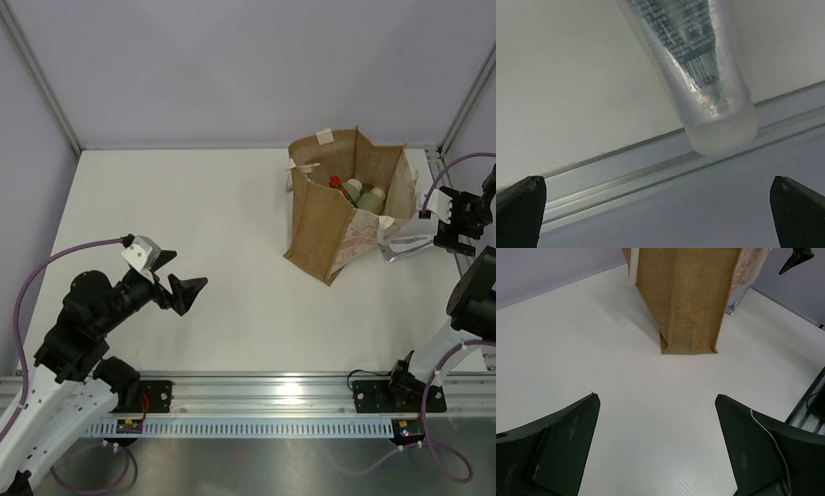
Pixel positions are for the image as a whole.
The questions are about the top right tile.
the spot at [559, 193] z distance from camera:
30 cm
the metal rail at pixel [635, 173] camera range:
31 cm
nearest to cam (the spot at [778, 40]|the spot at [782, 203]):
The spot at [782, 203]
the spot at [618, 149] distance to camera:
29 cm
viewer distance to the spot at [619, 174]:
31 cm
the spot at [634, 148] depth value:
29 cm
lens-to-spot at [809, 9] distance:
27 cm
direct distance the spot at [619, 174]–the spot at [559, 193]:
5 cm
